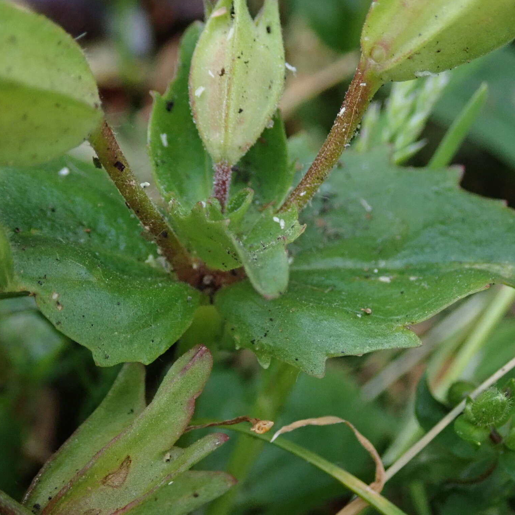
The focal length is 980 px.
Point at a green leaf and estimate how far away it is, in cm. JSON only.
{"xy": [389, 262], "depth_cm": 8.0}
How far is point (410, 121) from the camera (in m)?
0.096
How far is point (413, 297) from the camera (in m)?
0.074
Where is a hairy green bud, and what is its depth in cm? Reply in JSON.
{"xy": [489, 409], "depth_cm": 6.9}
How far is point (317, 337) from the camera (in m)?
0.071
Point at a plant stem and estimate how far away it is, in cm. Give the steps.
Position in the image: (141, 203)
Opposite edges: (95, 131), (195, 284)
Apparent span = sqrt((195 - 95)^2 + (284 - 131)^2) = 183 px
Physical span: about 1.3 cm
Depth = focal length * physical span / apparent span = 980 * 1.3 / 183 = 7.0 cm
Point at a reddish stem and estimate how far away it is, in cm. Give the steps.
Position in the image: (337, 135)
Opposite edges: (297, 208), (372, 72)
Apparent span = sqrt((372 - 297)^2 + (208 - 72)^2) = 155 px
Physical span: about 1.1 cm
Depth = focal length * physical span / apparent span = 980 * 1.1 / 155 = 7.0 cm
